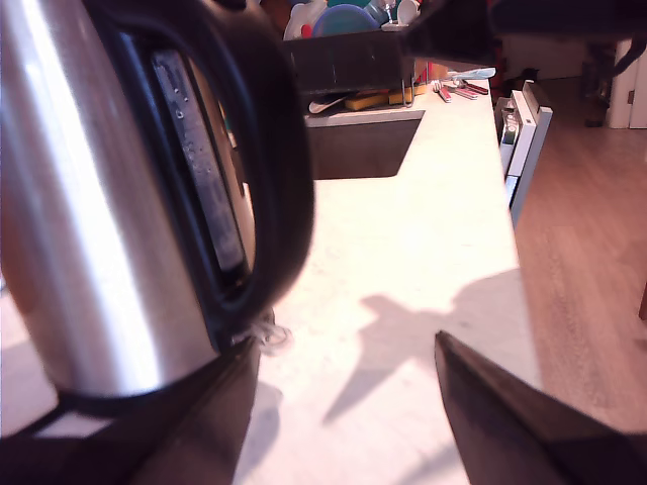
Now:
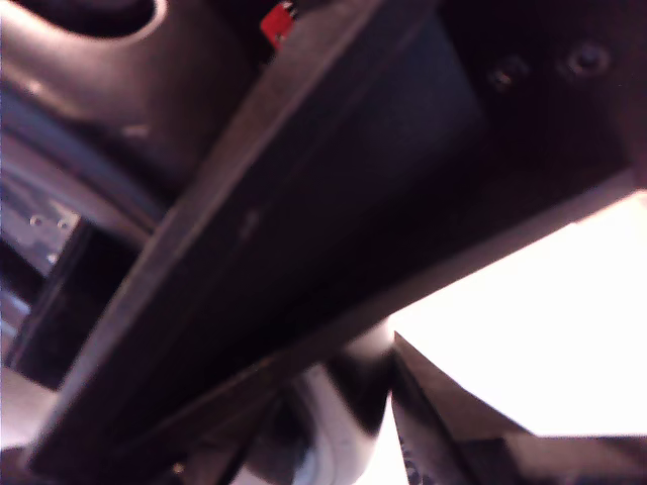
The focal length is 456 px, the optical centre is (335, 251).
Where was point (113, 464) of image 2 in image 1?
on the gripper
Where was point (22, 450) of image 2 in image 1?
on the gripper
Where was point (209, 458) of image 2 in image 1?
on the gripper
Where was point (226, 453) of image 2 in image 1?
on the gripper
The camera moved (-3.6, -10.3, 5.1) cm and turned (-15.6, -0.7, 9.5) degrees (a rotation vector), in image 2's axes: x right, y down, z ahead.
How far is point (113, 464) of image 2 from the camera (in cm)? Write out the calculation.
Same point in image 1: it moves with the camera, so can't triangulate
Estimated depth ≈ 5.5 cm
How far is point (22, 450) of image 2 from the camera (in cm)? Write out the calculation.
Same point in image 1: it moves with the camera, so can't triangulate
Estimated depth ≈ 5.7 cm
